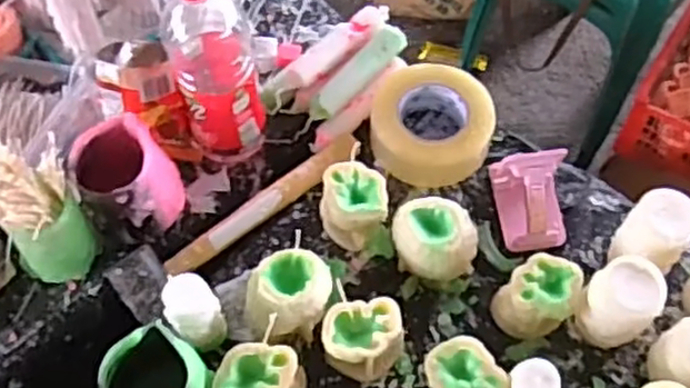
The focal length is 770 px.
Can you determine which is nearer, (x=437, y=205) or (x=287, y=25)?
(x=437, y=205)

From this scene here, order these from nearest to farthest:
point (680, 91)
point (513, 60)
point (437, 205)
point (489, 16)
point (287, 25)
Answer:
point (437, 205) → point (287, 25) → point (680, 91) → point (489, 16) → point (513, 60)

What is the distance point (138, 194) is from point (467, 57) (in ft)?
3.487

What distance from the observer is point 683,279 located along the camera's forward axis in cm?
77.3

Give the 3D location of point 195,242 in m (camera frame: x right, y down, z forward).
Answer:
(-0.153, 0.050, 0.800)

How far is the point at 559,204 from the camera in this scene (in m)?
0.818

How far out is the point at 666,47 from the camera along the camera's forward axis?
1.379 metres

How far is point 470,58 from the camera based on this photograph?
1661 millimetres

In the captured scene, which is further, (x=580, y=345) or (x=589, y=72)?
(x=589, y=72)

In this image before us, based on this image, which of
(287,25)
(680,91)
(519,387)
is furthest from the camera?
(680,91)

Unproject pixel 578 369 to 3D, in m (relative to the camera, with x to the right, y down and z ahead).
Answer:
(0.229, 0.173, 0.746)

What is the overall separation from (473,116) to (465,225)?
14.5cm

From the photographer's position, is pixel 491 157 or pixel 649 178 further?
pixel 649 178

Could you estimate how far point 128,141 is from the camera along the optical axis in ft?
2.401

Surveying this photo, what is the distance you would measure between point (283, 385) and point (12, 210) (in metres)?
0.278

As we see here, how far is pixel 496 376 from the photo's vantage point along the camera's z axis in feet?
2.189

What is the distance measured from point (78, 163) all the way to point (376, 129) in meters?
0.302

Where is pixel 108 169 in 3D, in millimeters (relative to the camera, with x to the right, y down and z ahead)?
(-225, -24, 747)

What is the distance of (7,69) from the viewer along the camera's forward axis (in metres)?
0.878

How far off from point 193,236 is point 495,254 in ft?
1.036

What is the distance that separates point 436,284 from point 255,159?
24.6 centimetres

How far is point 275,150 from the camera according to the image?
0.868 meters

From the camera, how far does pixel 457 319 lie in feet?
2.523
